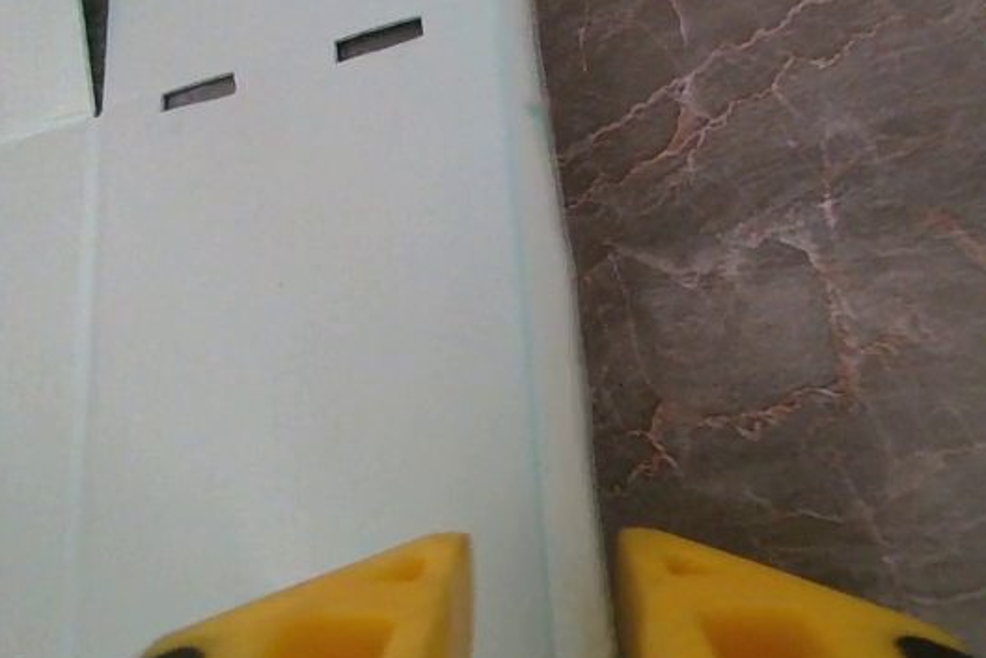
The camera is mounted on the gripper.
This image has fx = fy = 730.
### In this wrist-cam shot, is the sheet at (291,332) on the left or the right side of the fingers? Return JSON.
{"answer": "left"}

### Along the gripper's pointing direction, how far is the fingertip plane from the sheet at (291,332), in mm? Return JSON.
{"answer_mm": 52}

